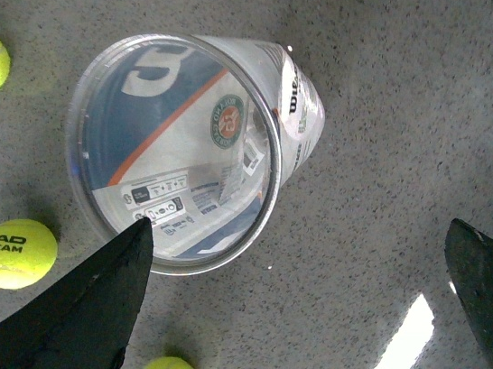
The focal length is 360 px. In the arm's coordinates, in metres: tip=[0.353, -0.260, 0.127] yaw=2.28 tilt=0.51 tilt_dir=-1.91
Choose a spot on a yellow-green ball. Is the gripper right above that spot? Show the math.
Yellow-green ball: pixel (16, 252)
Spot straight below the gripper: (336, 164)
Gap right in the image ≈ -0.280 m
Gap up in the image ≈ -0.089 m
Image right, in the arm's axes = (cos(yaw), sin(yaw)) = (cos(2.28), sin(2.28)) = (-0.651, 0.759)
Image up, in the arm's axes = (-sin(yaw), cos(yaw)) = (-0.759, -0.651)
Move = gap right × image right + gap up × image up = -0.280 × (-0.651, 0.759) + (-0.089) × (-0.759, -0.651) = (0.250, -0.155) m
New position = tip + move = (0.353, -0.260) + (0.250, -0.155) = (0.603, -0.415) m
Distance to move = √(0.250² + (-0.155)²) = 0.294 m
Lined up (within 0.02 m)? 0.294 ≥ 0.02, so no
